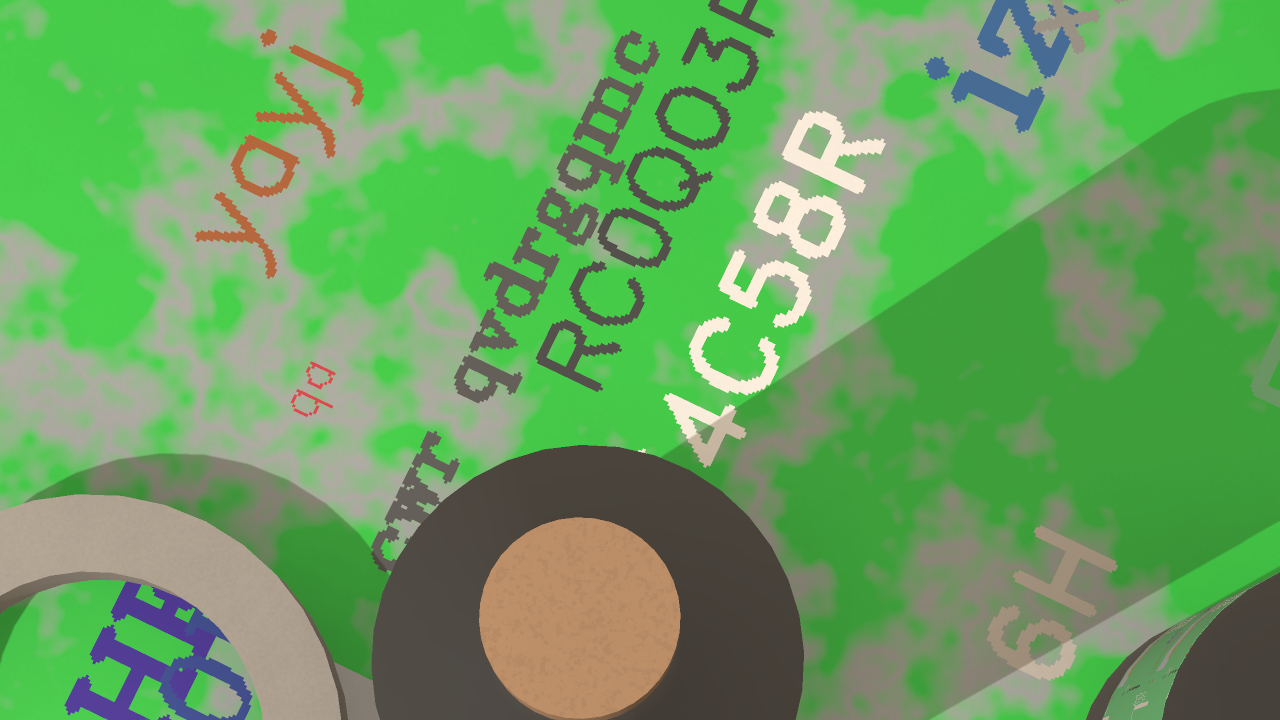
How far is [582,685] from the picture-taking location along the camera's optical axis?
2.087 feet

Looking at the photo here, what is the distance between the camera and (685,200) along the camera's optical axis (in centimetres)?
95.0

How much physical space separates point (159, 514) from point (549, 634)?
29.4 centimetres

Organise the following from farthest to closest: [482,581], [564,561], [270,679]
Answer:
[270,679], [482,581], [564,561]

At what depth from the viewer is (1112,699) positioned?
89.1cm

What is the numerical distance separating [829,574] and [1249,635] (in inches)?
8.14

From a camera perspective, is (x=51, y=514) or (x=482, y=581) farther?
(x=51, y=514)

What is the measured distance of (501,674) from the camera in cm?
63.6

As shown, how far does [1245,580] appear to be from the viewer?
3.084 feet

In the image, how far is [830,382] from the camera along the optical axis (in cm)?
94.5

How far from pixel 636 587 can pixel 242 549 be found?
0.954ft

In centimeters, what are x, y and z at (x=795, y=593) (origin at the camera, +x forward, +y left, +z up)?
(93.9, -3.4, -5.1)

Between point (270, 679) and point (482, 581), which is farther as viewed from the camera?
point (270, 679)

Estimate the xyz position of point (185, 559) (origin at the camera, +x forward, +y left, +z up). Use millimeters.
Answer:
(916, 97, -43)

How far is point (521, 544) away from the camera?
25.15 inches

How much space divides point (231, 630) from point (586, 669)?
11.37 inches

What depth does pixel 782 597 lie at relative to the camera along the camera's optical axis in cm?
74.8
